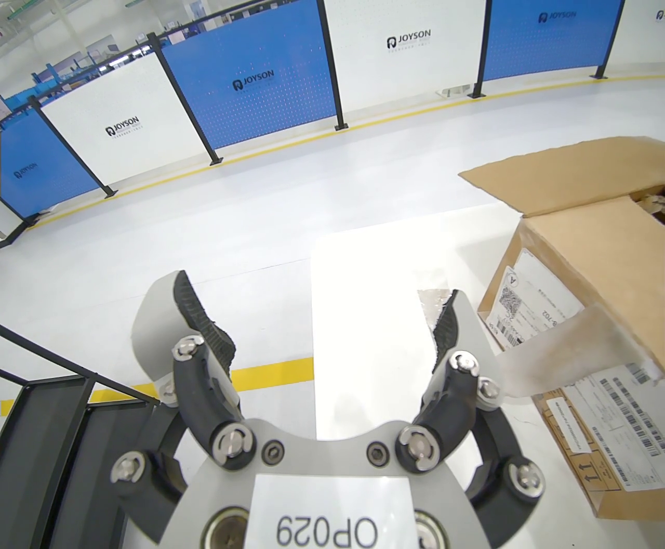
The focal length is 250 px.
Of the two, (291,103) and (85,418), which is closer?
(85,418)

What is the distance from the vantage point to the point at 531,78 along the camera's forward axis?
2.340 metres

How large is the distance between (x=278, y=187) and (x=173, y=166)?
1.597 m

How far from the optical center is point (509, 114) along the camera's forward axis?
80.73 inches

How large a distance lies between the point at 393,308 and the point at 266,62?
107.79 inches

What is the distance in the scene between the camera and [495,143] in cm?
180.0

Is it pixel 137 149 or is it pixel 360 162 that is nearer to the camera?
pixel 360 162

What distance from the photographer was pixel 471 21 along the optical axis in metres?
1.964

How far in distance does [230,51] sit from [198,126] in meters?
0.761

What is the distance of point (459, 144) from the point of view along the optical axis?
6.195 feet

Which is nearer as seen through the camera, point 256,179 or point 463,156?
point 463,156

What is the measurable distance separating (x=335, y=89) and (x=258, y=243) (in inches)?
72.71

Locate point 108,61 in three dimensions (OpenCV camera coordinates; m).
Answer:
(-1.928, -1.969, 2.011)

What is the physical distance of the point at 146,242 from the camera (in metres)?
1.917

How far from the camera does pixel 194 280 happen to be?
4.898 ft

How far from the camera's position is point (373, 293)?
1.299ft

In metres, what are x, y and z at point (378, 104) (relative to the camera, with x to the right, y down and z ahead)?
(0.565, -1.776, 2.453)
